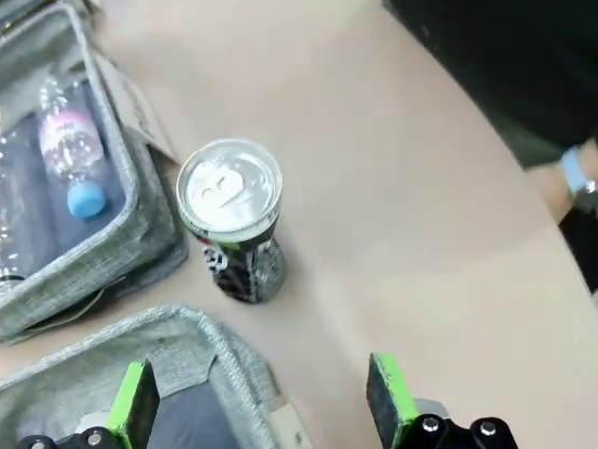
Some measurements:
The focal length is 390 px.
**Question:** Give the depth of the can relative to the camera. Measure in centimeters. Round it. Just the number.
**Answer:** 20

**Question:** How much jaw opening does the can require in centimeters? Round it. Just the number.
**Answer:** 5

